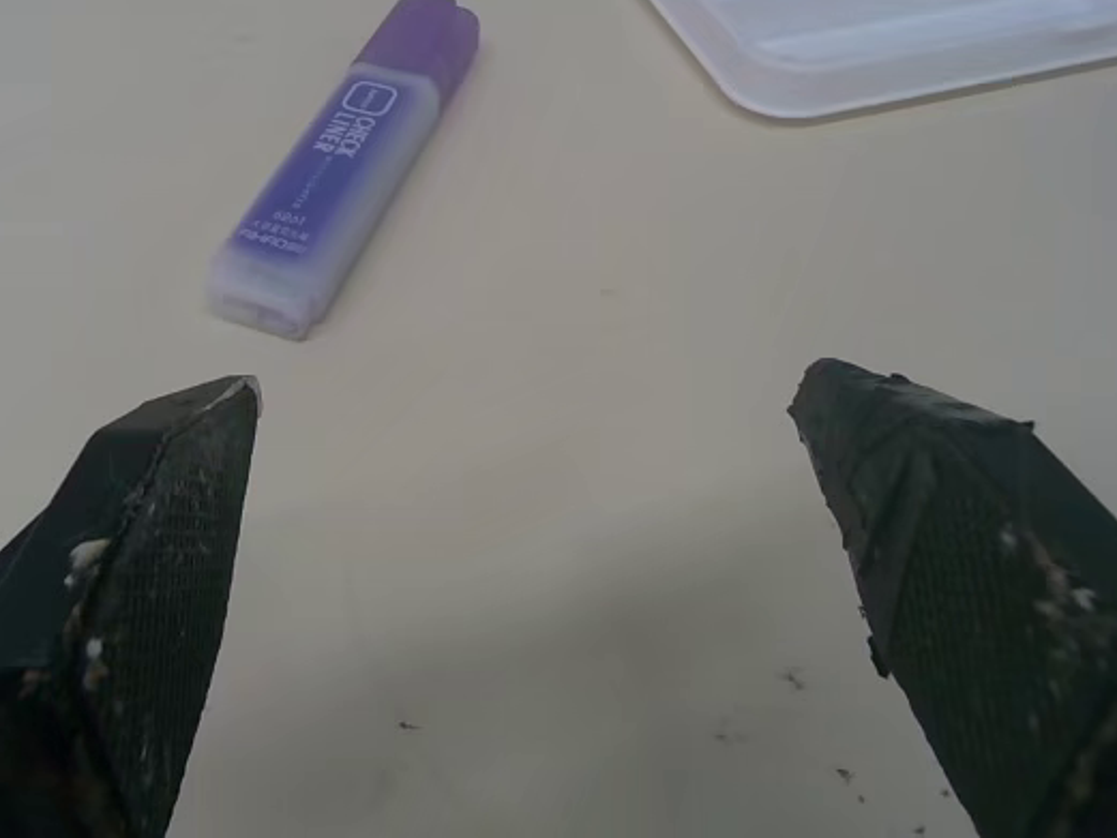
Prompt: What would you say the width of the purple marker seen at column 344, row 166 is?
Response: 2.6 centimetres.

